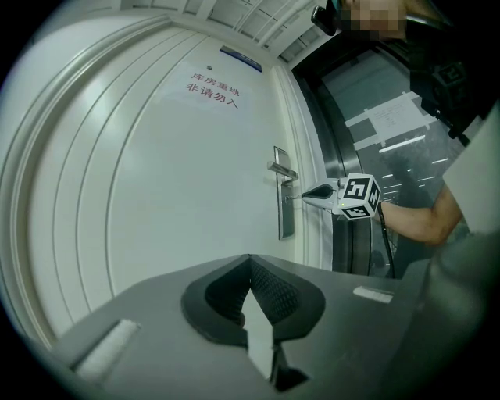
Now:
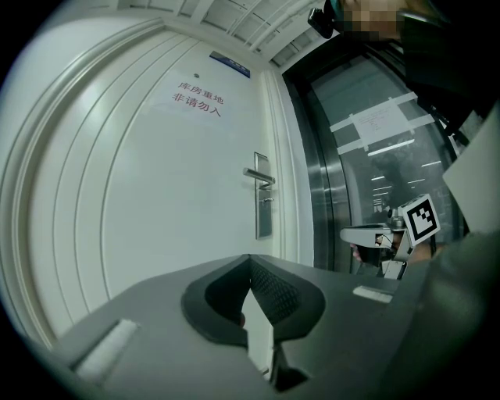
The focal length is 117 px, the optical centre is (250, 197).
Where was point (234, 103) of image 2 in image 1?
[250, 96]
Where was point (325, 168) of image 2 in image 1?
[342, 164]
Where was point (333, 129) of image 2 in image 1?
[348, 124]
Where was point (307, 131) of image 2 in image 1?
[322, 126]
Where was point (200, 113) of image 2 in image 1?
[216, 104]
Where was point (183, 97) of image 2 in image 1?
[198, 87]
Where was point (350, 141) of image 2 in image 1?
[366, 136]
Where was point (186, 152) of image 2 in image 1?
[203, 144]
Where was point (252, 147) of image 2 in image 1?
[271, 141]
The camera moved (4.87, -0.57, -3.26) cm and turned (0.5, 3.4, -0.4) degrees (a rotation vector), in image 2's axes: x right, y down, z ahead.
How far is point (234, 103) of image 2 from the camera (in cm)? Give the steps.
In image 1: (250, 96)
Lens distortion: too large to triangulate
Depth by eye: about 44.6 cm
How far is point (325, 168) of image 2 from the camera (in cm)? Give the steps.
In image 1: (342, 164)
Lens distortion: too large to triangulate
Depth by eye: about 65.6 cm
